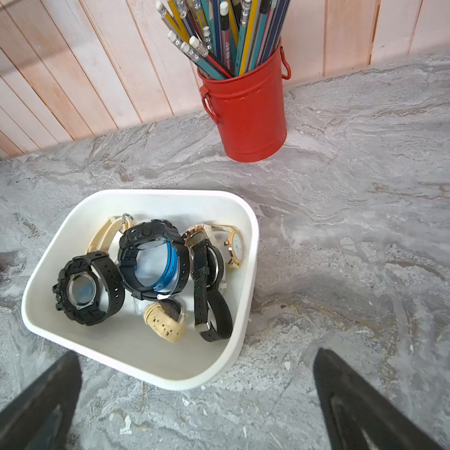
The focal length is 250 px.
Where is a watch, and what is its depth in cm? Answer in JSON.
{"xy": [89, 272], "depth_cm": 28.8}
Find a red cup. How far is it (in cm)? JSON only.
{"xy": [243, 107], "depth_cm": 29.0}
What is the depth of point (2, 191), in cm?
59.5
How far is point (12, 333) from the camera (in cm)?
35.0
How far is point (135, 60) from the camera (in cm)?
46.7
